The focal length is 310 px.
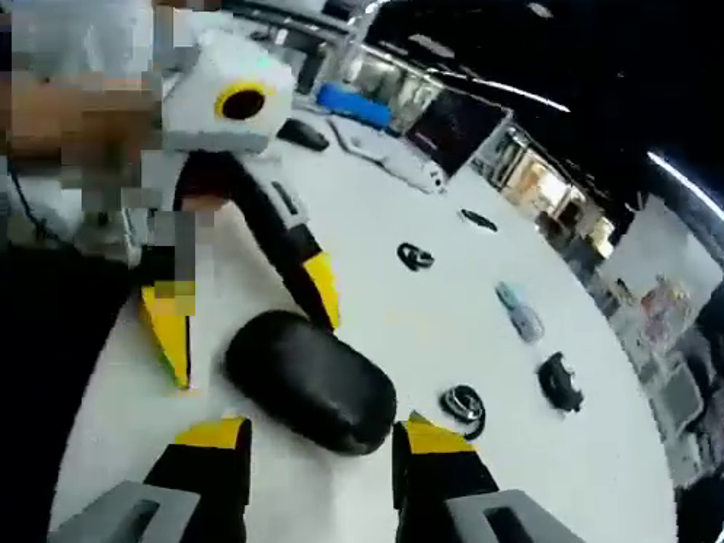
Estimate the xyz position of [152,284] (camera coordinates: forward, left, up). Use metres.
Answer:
(0.115, 0.094, -0.006)

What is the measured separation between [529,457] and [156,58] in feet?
1.214

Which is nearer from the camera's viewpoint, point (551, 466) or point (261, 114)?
point (261, 114)

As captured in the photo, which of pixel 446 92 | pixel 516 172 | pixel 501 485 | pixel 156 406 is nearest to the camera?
pixel 156 406

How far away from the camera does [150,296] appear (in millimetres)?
114

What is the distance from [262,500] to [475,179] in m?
1.410

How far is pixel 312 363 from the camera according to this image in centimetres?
14.1

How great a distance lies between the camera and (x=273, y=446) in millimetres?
124

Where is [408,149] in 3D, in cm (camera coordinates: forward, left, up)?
(82.2, -13.8, 34.7)

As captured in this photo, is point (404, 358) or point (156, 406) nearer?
point (156, 406)

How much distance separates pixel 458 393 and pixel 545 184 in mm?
6553

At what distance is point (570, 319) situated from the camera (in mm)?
531

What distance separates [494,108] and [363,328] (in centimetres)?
64.9

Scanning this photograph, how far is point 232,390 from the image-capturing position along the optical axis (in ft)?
0.441

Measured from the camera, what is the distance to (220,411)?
4.86 inches

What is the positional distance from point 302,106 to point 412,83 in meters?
6.129

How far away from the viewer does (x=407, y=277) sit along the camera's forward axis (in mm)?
303

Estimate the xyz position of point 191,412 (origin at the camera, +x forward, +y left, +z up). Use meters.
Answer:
(0.114, 0.076, -0.065)

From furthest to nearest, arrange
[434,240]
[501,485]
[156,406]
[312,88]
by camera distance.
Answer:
[312,88], [434,240], [501,485], [156,406]

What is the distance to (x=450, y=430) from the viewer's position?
0.601ft

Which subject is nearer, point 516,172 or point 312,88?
point 312,88

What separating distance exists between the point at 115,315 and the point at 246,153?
4.89 inches

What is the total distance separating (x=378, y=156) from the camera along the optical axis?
0.587 meters
